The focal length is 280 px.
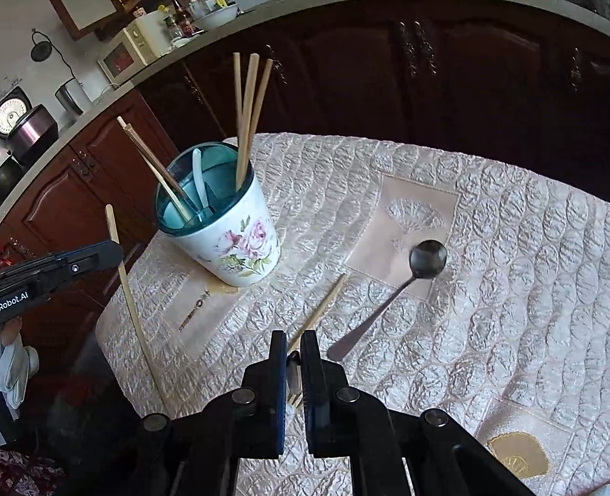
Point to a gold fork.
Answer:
[293, 376]

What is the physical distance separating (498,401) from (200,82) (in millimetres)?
1193

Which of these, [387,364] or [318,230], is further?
[318,230]

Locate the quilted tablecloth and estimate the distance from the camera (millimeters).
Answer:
[514, 263], 239 millimeters

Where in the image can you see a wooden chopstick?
(129, 296)

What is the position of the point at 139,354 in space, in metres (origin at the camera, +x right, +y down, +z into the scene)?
(-0.219, 0.140, 0.312)

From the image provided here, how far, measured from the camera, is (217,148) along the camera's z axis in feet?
1.008

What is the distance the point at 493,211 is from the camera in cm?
26.0

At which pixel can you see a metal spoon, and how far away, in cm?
(397, 293), 27.0 cm

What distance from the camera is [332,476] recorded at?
0.573ft

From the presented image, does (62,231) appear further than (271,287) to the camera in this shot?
Yes

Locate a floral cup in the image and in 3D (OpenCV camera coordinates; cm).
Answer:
(238, 241), at (-6.7, -0.7, 27.9)

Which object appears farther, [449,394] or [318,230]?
[318,230]

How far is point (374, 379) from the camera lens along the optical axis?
224 millimetres

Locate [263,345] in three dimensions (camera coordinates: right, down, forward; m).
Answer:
(-0.042, 0.100, 0.277)

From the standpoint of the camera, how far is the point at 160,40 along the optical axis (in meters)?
1.019

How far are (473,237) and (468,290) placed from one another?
0.063 m

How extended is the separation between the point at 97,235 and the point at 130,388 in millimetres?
1064

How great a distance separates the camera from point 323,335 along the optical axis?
10.51 inches

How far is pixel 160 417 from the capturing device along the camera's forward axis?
0.062 meters

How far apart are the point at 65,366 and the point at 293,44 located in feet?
5.417

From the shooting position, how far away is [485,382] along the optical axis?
7.30 inches
